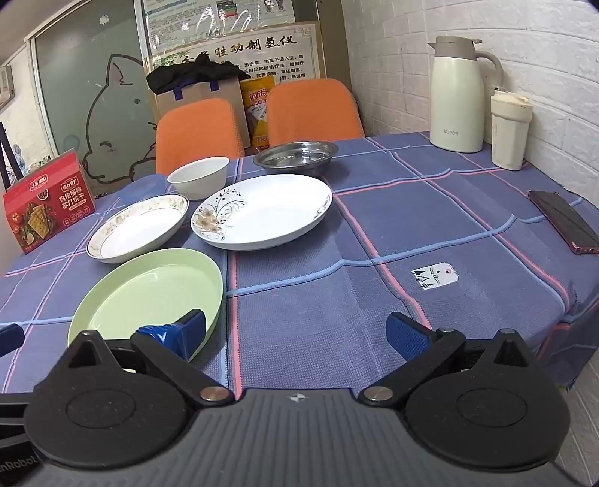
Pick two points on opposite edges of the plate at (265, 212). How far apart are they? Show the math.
Real size ≈ 17.1 cm
Edges: (191, 226), (331, 198)
Size in the image = √((331 - 191)² + (226 - 198)²) = 143 px
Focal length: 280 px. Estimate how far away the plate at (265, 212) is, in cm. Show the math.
Depth = focal length · real size / size in the image = 280 · 17.1 / 143 = 33.5 cm
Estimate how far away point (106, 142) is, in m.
1.291
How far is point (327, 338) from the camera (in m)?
0.198
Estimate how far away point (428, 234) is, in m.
0.284
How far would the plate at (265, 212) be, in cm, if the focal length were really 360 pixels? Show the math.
Depth = focal length · real size / size in the image = 360 · 17.1 / 143 = 43.0 cm
